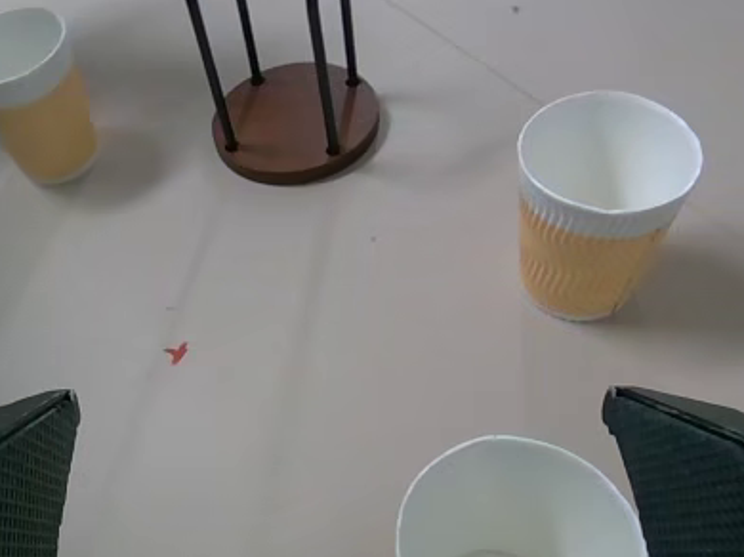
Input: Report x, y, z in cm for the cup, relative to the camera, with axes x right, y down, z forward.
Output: 15.7, -7.9, 33.9
